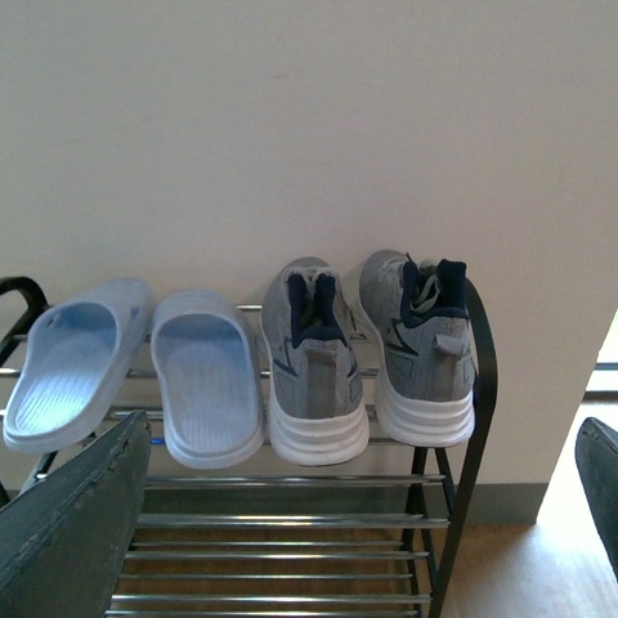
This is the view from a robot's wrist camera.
Can you see a shoe rack? Yes or no?
Answer:
Yes
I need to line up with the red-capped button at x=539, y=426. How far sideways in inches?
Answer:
No red-capped button in view
